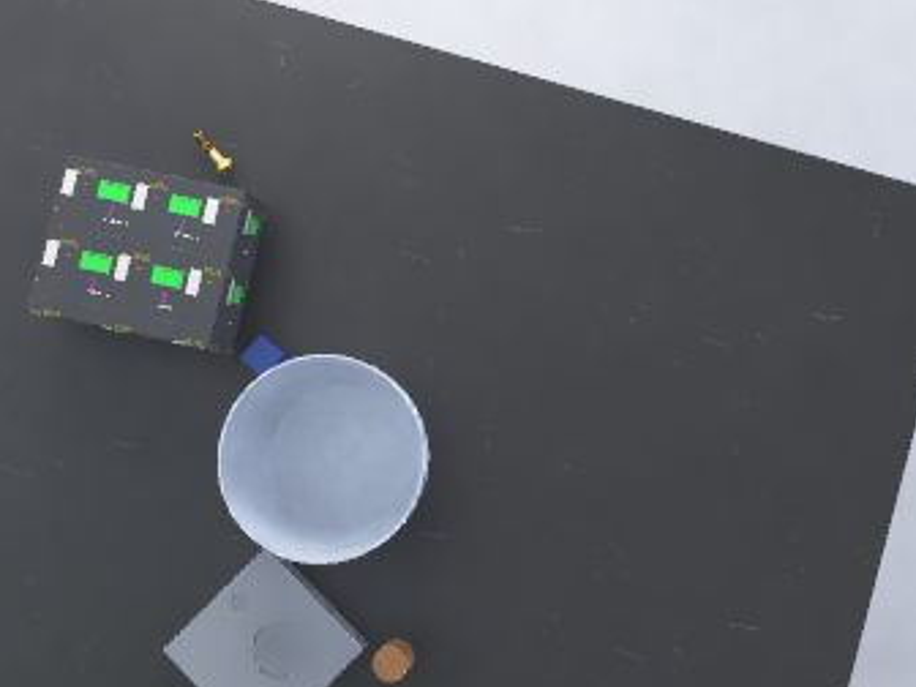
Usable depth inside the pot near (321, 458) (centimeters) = 9.7
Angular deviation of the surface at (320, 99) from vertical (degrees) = 90
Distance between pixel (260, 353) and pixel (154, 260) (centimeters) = 11.1
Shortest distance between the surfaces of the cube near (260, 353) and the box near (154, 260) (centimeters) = 1.3
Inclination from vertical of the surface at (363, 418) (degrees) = 90
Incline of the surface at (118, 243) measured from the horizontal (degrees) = 0
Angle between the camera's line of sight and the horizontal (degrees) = 83
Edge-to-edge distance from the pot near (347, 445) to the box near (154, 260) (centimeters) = 4.8
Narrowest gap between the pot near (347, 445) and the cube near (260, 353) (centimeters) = 1.9
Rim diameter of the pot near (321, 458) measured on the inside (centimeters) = 15.0
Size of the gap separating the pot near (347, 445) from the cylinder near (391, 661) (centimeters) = 7.7
